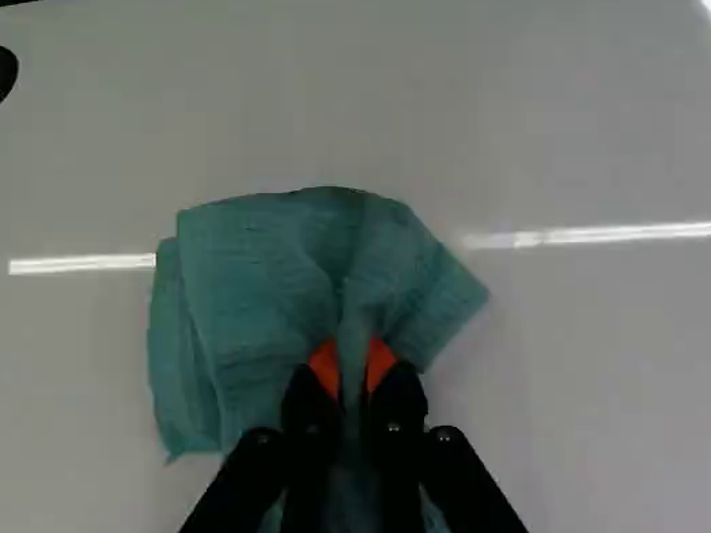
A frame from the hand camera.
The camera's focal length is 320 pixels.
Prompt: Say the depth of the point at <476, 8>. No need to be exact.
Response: Maybe 309 mm.

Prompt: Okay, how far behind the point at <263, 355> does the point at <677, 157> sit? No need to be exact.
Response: It's 93 mm deeper.

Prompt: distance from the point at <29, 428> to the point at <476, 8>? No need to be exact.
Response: I'd say 462 mm.

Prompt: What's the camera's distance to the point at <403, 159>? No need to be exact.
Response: Maybe 253 mm.

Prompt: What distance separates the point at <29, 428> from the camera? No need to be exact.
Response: Roughly 177 mm from the viewpoint.

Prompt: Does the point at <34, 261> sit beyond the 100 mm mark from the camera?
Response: yes

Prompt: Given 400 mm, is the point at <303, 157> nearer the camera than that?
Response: yes

